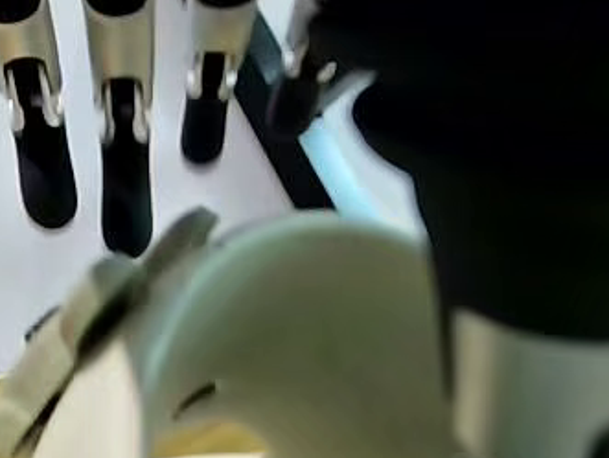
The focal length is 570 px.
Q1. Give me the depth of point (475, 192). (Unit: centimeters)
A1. It's roughly 6.6 cm from the lens.

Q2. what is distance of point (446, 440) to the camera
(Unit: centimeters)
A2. It's roughly 11.4 cm from the lens.

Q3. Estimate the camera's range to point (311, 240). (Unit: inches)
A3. Estimated at 3.3 in.

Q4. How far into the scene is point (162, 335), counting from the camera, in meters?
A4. Around 0.071 m.

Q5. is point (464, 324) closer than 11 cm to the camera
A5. Yep

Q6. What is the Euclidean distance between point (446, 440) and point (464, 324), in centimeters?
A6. Straight line: 4.5 cm.

